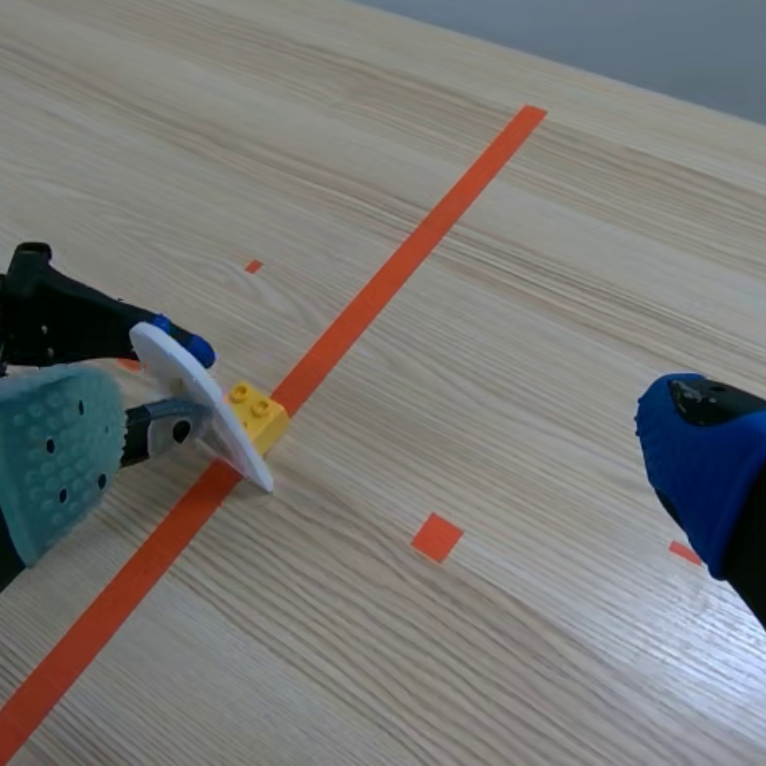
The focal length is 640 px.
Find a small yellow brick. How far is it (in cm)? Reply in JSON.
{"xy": [264, 419], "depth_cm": 32.9}
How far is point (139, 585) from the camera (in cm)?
30.5
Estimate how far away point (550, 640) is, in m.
0.286
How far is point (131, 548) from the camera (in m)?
0.315
